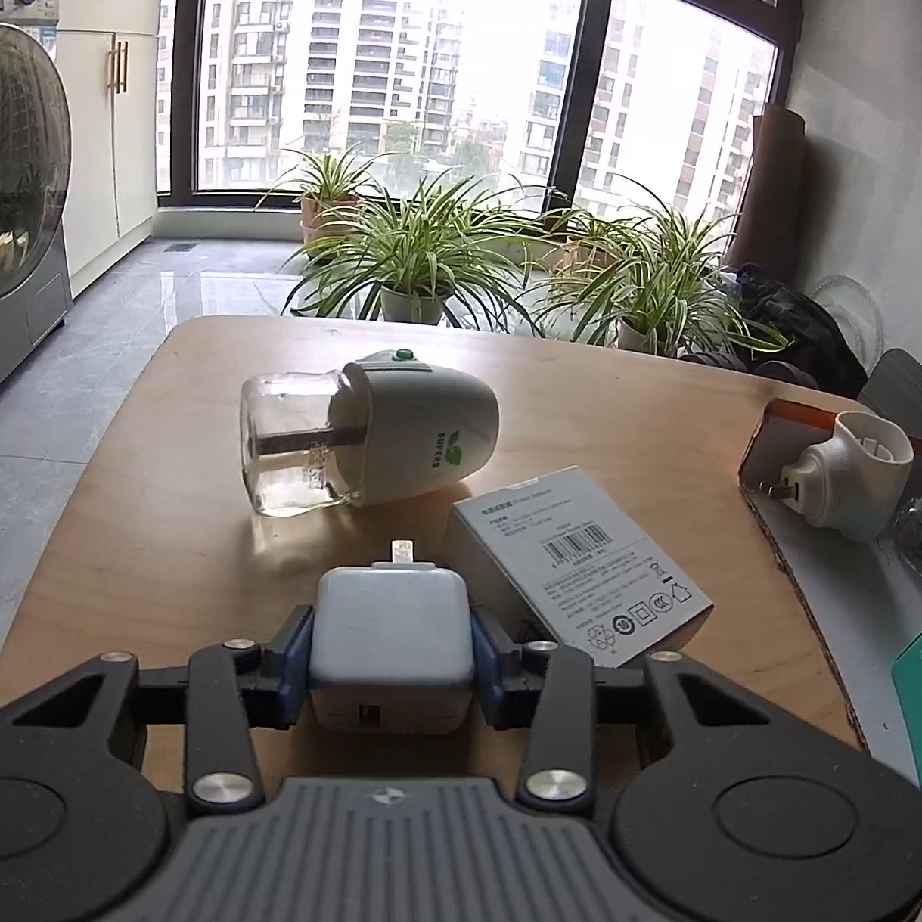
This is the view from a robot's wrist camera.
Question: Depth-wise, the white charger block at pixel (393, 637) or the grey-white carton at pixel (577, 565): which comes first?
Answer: white charger block

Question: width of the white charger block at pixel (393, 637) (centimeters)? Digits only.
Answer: 3.7

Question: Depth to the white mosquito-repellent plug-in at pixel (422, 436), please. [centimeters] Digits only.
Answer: 19.0

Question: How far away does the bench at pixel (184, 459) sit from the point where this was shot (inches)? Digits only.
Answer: 8.7

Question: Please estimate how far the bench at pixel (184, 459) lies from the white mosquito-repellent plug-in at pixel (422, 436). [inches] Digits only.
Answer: 4.0

